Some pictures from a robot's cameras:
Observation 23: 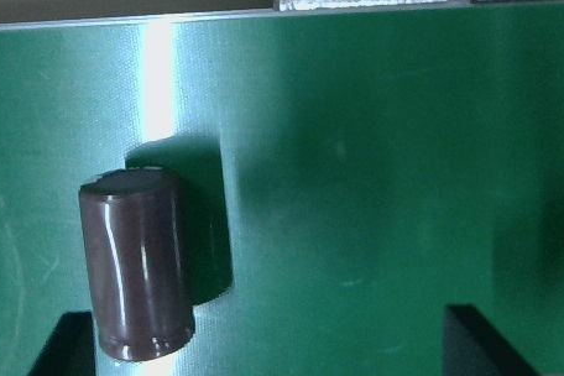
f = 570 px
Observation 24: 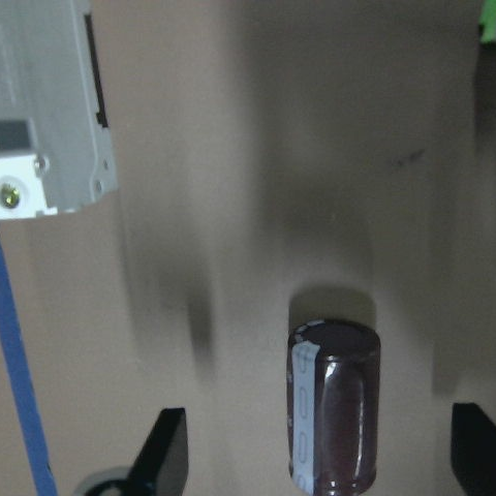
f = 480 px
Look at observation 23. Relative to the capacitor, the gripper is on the right.
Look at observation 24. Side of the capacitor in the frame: right.
